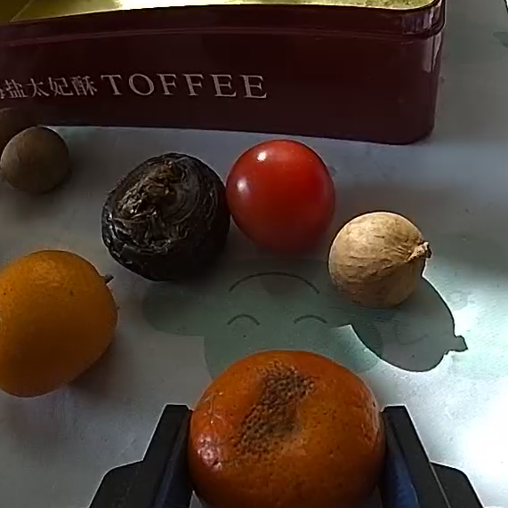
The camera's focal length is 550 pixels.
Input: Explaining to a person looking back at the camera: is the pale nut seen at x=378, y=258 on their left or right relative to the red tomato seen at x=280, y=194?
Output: Left
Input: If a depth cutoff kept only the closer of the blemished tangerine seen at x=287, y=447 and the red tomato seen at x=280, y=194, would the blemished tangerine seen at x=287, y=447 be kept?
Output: Yes
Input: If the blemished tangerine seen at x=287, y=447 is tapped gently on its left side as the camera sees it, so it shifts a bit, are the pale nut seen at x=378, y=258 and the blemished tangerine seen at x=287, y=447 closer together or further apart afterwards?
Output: Closer together
